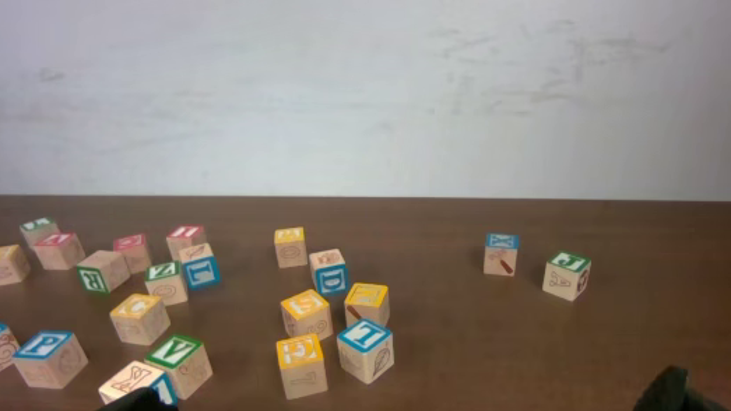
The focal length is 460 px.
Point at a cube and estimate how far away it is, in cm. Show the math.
Position in the image: (366, 340)
Edges: (343, 369), (387, 330)
Span in the image = sqrt((387 - 343)**2 + (369 - 330)**2) = 59 px
Real span ~ 4.5 cm
Depth = focal length * real span / span in the image = 460 * 4.5 / 59 = 35.1 cm
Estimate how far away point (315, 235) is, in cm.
54.2
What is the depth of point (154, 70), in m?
0.586
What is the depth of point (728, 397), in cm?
30.7
